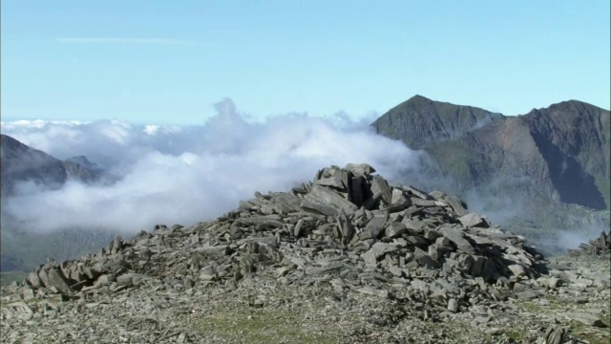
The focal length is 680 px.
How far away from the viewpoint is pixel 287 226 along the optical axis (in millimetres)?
41375

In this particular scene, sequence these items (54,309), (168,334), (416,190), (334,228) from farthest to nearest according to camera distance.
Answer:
(416,190) > (334,228) > (54,309) > (168,334)

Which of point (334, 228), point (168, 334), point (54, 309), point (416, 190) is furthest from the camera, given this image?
point (416, 190)

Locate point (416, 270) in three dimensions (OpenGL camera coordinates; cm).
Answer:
(602, -534, -3700)

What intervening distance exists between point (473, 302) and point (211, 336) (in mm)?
14274

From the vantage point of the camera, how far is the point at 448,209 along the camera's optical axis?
5084 centimetres

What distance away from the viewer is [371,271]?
3519cm

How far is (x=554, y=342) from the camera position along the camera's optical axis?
1141 inches

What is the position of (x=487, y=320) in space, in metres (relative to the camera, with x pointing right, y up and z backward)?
(8.68, -7.09, -32.66)

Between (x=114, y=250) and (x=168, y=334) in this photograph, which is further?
(x=114, y=250)

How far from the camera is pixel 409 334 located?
28625 mm

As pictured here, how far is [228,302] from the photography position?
103ft

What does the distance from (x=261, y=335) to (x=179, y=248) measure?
14.6 m

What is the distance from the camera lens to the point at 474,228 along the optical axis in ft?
155

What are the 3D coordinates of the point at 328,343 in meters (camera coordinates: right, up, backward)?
(0.92, -6.76, -26.97)

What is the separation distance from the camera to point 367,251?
38.0 m

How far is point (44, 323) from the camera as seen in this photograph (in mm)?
31828

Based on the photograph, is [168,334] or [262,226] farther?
[262,226]

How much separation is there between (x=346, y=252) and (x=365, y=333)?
33.9 feet

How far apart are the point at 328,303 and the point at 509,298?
12.5 meters

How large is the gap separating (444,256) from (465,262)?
1.28m

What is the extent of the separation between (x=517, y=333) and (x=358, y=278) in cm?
794
